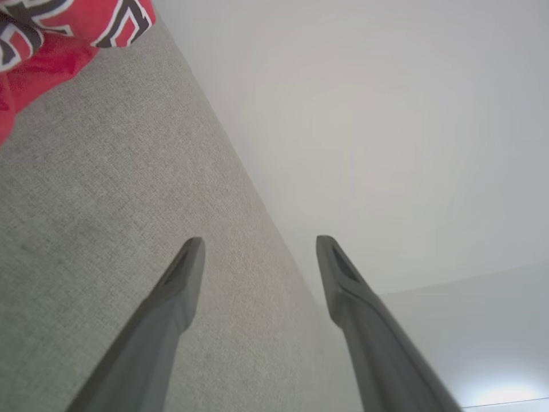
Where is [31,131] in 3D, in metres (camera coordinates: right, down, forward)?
(-0.124, -0.038, 0.134)

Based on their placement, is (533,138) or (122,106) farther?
(533,138)

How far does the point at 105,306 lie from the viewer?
5.80 inches

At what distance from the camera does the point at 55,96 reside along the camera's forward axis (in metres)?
0.151

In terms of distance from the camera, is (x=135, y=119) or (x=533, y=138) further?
(x=533, y=138)

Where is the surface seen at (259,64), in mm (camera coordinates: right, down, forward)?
(-26, -248, 483)

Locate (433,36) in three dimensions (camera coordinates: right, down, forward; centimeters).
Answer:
(25.8, -27.6, 44.9)

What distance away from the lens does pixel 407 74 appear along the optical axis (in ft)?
1.590

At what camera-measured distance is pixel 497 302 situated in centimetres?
74.8

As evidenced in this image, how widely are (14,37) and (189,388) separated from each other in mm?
214

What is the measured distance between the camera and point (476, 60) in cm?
46.2

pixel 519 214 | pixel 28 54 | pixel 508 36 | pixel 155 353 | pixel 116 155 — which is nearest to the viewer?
pixel 155 353

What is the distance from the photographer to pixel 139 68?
0.760 feet

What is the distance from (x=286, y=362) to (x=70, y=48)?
13.47 inches

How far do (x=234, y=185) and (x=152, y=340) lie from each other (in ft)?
0.930

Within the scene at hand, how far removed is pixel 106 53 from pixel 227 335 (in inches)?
9.47

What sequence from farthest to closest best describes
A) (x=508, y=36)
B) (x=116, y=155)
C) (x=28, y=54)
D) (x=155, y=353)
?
1. (x=508, y=36)
2. (x=116, y=155)
3. (x=28, y=54)
4. (x=155, y=353)

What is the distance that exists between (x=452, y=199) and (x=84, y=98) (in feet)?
2.261

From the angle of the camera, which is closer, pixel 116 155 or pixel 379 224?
pixel 116 155

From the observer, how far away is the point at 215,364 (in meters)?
0.212

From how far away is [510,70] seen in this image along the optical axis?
467 mm

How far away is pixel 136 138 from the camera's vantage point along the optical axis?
201 mm

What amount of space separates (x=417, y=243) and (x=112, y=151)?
28.24 inches
